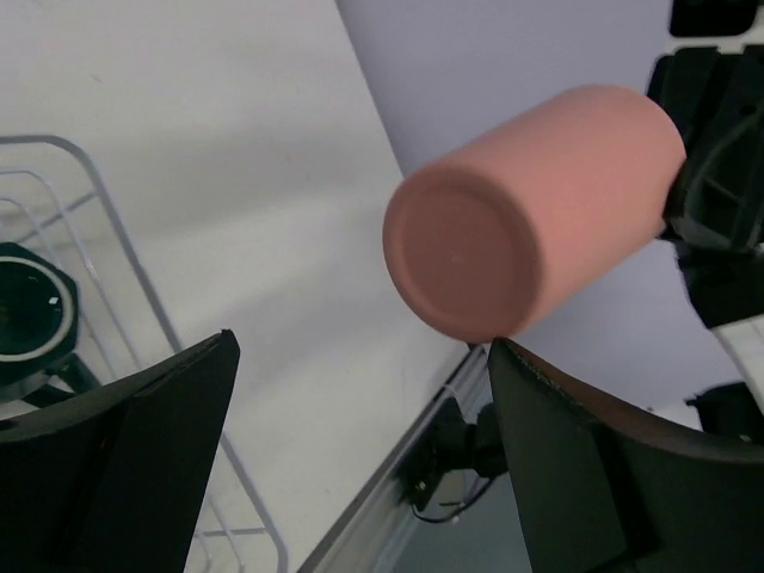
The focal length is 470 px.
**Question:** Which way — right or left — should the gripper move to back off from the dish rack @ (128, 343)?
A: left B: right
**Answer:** B

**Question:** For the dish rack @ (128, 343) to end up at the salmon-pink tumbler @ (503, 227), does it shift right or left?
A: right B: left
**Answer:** A

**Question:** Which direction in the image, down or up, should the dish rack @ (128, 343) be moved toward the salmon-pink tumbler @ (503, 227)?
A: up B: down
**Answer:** A

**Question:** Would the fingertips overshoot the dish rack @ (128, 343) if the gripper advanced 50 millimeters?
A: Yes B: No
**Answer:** B

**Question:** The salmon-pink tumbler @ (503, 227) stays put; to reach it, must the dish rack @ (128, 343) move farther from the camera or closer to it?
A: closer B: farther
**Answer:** A

